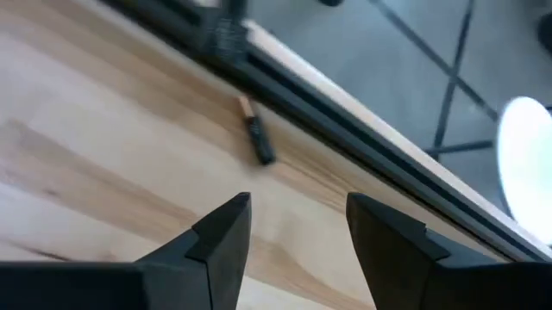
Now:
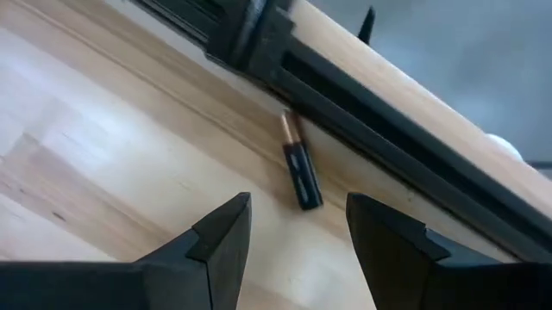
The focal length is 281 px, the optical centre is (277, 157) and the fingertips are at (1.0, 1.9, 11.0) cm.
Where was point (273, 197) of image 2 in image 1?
[239, 160]
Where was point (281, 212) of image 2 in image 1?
[244, 169]
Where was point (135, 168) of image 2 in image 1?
[123, 144]
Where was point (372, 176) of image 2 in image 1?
[311, 142]
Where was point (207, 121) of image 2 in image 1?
[181, 104]
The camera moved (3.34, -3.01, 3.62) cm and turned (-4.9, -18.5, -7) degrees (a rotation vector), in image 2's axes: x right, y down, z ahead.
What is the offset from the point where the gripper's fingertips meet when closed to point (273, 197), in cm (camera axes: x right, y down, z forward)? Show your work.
Same point in image 1: (239, 160)
Lens distortion: small
Corrected for the turn = (239, 160) rotated by (4.9, 18.5, 7) degrees = (332, 137)
Shift in y = 137 - 197 = -60 px
Pixels from centre = 137 - 157 = -20 px
Depth = (focal length · move down - pixels from centre · move ahead) / shift = (281 · (-3.01) - (-20) · 3.62) / (-60) = (-845.81 - (-72.4)) / (-60) = -773.41 / (-60) = 12.9 cm
Right of the camera = (x - centre x) · depth / focal length = (273 - 277) · 12.9 / 281 = -0.2 cm
Down from the camera = (y - centre y) · depth / focal length = (197 - 157) · 12.9 / 281 = 1.8 cm
From the fingertips = (right, down, depth) - fingertips = (-0.2, 1.8, 12.9) - (1.0, 1.9, 11.0) = (-1.2, -0.1, 1.9) cm
If I closed now, would that point be between the fingertips? no
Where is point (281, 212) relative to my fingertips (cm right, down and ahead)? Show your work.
Same point in image 1: (244, 169)
Lens distortion: small
Corrected for the turn = (244, 169) rotated by (4.9, 18.5, 7) degrees = (336, 146)
Shift in y = 146 - 212 = -66 px
Pixels from centre = 146 - 157 = -11 px
Depth = (focal length · move down - pixels from centre · move ahead) / shift = (281 · (-3.01) - (-11) · 3.62) / (-66) = (-845.81 - (-39.82)) / (-66) = -805.99 / (-66) = 12.2 cm
Right of the camera = (x - centre x) · depth / focal length = (281 - 277) · 12.2 / 281 = 0.2 cm
Down from the camera = (y - centre y) · depth / focal length = (212 - 157) · 12.2 / 281 = 2.4 cm
From the fingertips = (right, down, depth) - fingertips = (0.2, 2.4, 12.2) - (1.0, 1.9, 11.0) = (-0.8, 0.5, 1.2) cm
If I closed now, would that point be between the fingertips? maybe
